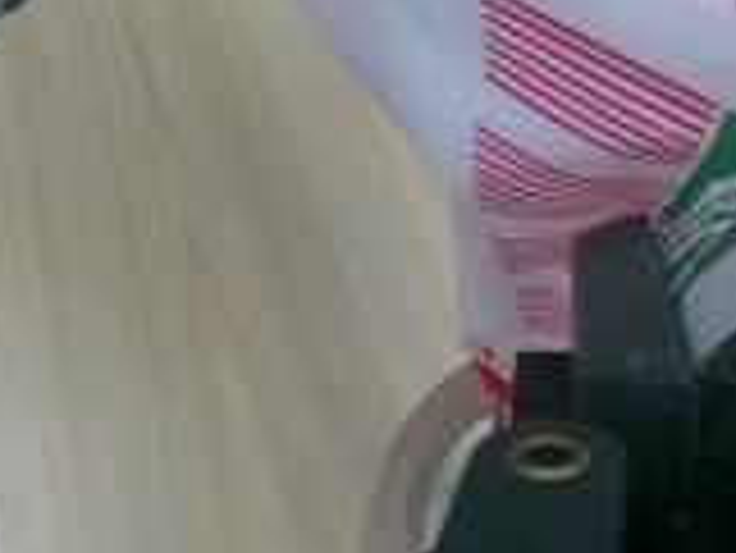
Operator: Quick one: depth of the point at (x=48, y=20) in cm?
Robot: 34.8 cm
Operator: From where this photo was taken, how far away is the point at (x=107, y=527) in cm?
Robot: 26.6 cm
Operator: Figure out whether the point at (x=368, y=459) or the point at (x=377, y=175) is nearer the camera.
Robot: the point at (x=368, y=459)
Operator: Please estimate how far the point at (x=38, y=468) lies from the point at (x=564, y=523). (in cm)
Robot: 23.1 cm
Operator: What's the camera depth reading for the point at (x=733, y=395) in cm?
Robot: 7.6 cm
